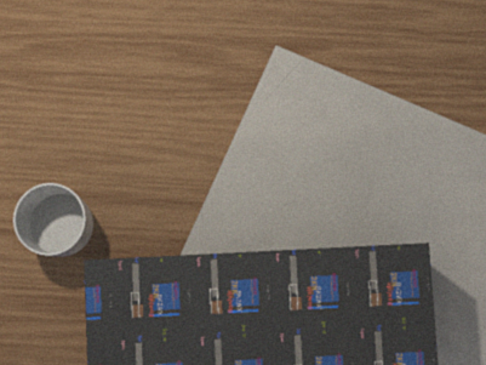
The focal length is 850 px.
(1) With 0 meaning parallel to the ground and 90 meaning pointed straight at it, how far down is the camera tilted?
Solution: 82 degrees
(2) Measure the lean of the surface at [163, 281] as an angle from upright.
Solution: 90 degrees
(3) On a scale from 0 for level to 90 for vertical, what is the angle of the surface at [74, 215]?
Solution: 0 degrees
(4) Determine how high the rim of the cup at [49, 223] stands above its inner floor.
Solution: 0.041 m
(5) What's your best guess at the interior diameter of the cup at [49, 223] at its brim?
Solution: 0.054 m
